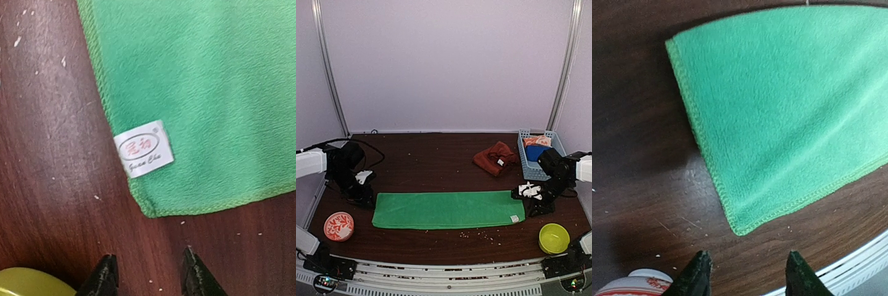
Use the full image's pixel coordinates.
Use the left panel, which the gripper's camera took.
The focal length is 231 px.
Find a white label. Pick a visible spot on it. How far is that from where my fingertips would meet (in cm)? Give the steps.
Where the fingertips would meet: at (150, 264), depth ≈ 9.2 cm
White label: at (143, 148), depth ≈ 13.2 cm
Ahead = object depth − fingertip depth = 13.2 − 9.2 = 4.0 cm
Right of the fingertips ≈ -0.3 cm
Down from the fingertips ≈ -5.0 cm
Total distance = √(ahead² + right² + down²) = √(4.0² + (-0.3)² + (-5.0)²) = 6.4 cm
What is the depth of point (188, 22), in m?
0.13
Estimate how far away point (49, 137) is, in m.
0.14
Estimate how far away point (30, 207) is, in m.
0.15
